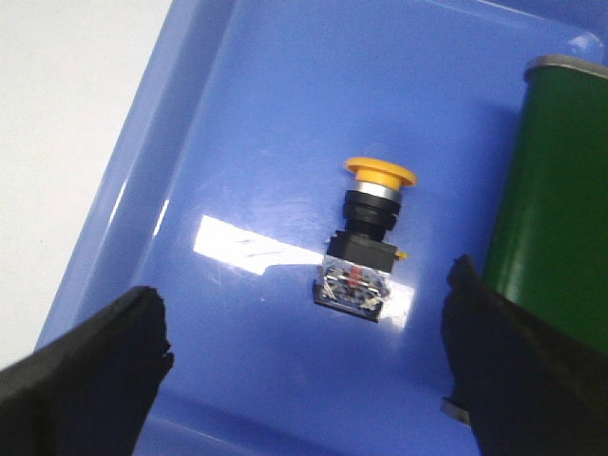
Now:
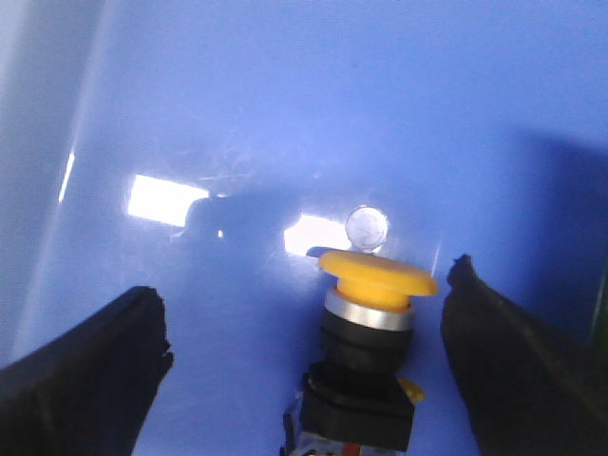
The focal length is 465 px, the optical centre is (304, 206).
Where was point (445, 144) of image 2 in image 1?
[436, 105]
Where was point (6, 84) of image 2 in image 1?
[177, 45]
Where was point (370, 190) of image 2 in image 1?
[384, 131]
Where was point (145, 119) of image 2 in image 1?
[246, 79]
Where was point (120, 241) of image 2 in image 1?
[224, 150]
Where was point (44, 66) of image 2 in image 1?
[196, 40]
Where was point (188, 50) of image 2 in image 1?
[275, 41]
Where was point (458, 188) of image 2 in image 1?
[444, 133]
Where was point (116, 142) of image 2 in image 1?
[227, 91]
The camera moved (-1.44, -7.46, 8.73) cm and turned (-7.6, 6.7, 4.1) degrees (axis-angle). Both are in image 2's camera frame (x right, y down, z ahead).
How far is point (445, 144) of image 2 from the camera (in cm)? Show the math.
Same point in image 1: (436, 105)
Lens distortion: small
With the camera's turn undone = (436, 105) rotated by (7.6, -6.7, -4.1) degrees = (373, 34)
Parallax in y = 34 - 144 = -110 px
Pixels from centre = 34 - 206 = -172 px
Depth = (focal length * move down - pixels from centre * move ahead) / parallax = (465 * (-7.46) - (-172) * 8.73) / (-110) = (-3468.9 - (-1501.56)) / (-110) = -1967.34 / (-110) = 17.9 cm
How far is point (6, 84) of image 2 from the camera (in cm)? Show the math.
Same point in image 1: (177, 45)
Lens distortion: small
With the camera's turn undone = (177, 45) rotated by (7.6, -6.7, -4.1) degrees = (92, -24)
Parallax in y = -24 - 84 = -108 px
Pixels from centre = -24 - 206 = -230 px
Depth = (focal length * move down - pixels from centre * move ahead) / parallax = (465 * (-7.46) - (-230) * 8.73) / (-108) = (-3468.9 - (-2007.9)) / (-108) = -1461 / (-108) = 13.5 cm
